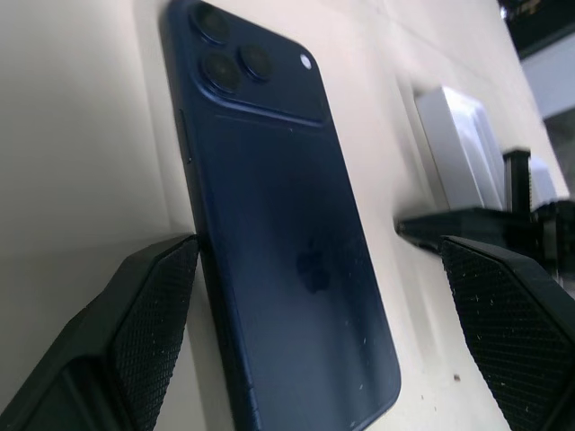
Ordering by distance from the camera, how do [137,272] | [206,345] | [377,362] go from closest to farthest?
1. [137,272]
2. [206,345]
3. [377,362]

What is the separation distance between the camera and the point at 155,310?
7.1 cm

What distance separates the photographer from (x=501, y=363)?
0.240ft

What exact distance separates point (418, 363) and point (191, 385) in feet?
0.40

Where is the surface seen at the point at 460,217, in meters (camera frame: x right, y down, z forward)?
(0.085, 0.000, 0.174)

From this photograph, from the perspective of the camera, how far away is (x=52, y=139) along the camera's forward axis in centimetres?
8.8

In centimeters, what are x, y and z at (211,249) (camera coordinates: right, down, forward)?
(-2.1, 0.9, 9.8)

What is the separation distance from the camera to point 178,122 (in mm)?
110

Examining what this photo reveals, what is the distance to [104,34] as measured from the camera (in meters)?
0.10

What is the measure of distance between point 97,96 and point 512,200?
8.75 inches

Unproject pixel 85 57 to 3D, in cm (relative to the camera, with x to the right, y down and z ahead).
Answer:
(-5.8, -4.6, 10.0)

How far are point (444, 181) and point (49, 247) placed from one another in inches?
9.21

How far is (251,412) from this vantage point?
0.09 metres

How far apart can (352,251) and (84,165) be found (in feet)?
0.32

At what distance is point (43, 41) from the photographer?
0.306 feet

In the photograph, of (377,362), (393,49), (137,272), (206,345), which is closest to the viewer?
(137,272)

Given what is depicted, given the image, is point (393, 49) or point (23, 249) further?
point (393, 49)

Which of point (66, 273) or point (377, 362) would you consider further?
point (377, 362)

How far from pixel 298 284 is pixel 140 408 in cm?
6.1

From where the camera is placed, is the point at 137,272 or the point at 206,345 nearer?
the point at 137,272

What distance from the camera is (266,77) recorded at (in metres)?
0.13

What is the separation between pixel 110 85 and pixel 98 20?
22 millimetres

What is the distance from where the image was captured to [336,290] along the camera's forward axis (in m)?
0.13
